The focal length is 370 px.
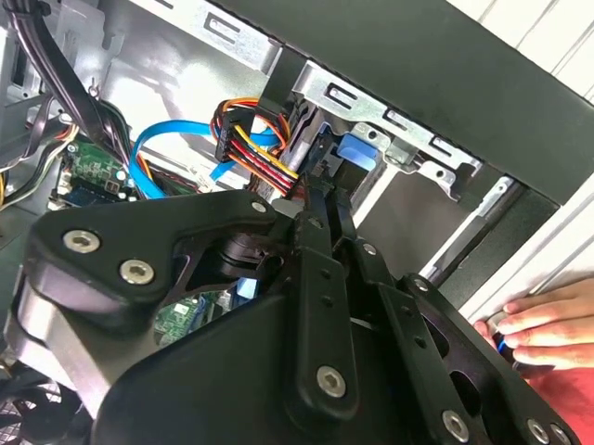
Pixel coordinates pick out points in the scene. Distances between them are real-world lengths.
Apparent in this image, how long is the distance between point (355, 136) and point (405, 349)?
9.8cm

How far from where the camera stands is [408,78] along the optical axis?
12.9 centimetres

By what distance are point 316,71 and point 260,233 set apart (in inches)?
2.48

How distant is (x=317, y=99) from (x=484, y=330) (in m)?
0.388

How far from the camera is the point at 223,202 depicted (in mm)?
107

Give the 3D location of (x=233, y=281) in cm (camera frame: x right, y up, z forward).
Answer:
(-2.0, -2.0, 11.8)

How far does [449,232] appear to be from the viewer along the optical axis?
0.176 meters

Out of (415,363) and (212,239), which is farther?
(212,239)

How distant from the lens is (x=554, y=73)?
296 millimetres

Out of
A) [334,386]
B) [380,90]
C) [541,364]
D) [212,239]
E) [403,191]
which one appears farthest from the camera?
[541,364]

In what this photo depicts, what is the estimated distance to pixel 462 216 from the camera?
16.9 cm

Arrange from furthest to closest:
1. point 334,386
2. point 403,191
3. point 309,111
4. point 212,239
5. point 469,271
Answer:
1. point 403,191
2. point 309,111
3. point 469,271
4. point 212,239
5. point 334,386

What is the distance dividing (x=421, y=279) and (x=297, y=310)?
6.6 cm

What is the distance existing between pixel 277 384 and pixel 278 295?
0.082ft

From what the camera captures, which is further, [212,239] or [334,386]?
[212,239]

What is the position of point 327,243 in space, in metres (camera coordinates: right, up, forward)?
(0.010, -0.008, 0.118)

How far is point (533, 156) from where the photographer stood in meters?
0.144

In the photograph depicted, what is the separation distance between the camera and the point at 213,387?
62 mm

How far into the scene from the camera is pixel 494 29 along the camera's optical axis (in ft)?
0.920

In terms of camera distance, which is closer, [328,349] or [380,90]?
[328,349]

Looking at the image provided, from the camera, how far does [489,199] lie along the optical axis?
0.159m

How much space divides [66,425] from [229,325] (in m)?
0.356

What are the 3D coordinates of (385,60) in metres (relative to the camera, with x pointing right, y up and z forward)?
(0.031, 0.055, 0.126)
